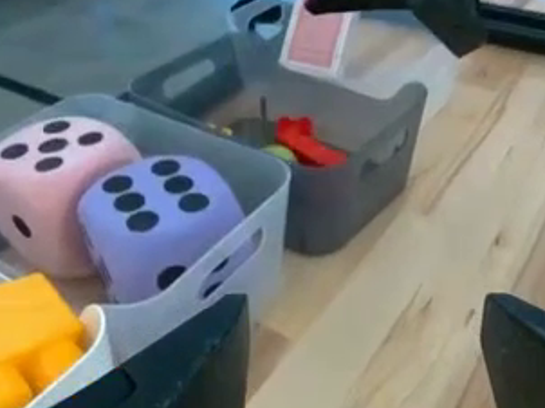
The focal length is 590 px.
[INFO] the purple die @ (159,215)_width (cm): 8.0
[INFO] measured depth of the pink die @ (51,177) (cm): 33.9
[INFO] the purple die @ (159,215) depth (cm): 30.7
